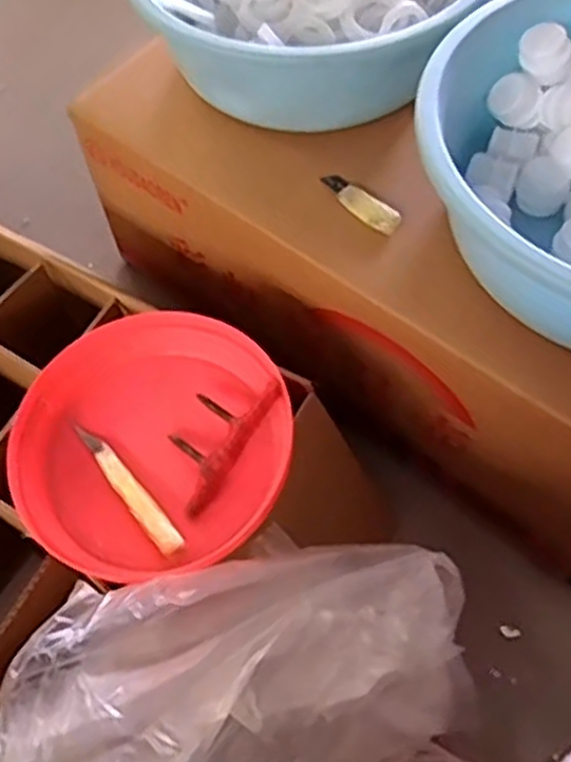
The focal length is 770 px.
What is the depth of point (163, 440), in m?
0.630
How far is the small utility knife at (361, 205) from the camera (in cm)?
72.5
